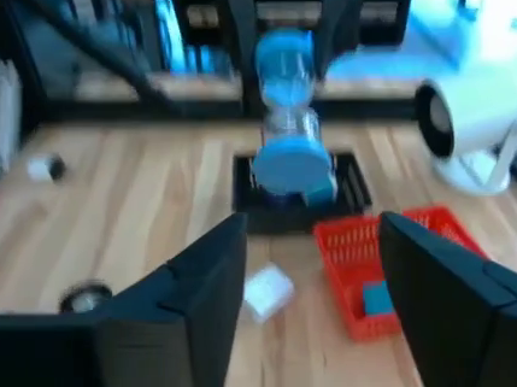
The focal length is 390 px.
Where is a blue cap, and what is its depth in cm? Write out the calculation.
Position in the image: (292, 162)
Opposite edges: (252, 165), (332, 165)
Size in the image = 332 - 252 = 80 px
Real size ≈ 4.3 cm
Distance from the camera = focal length * real size / size in the image = 390 * 4.3 / 80 = 21.0 cm
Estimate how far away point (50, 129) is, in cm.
63.4
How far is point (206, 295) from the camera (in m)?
0.067
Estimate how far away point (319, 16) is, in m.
0.282
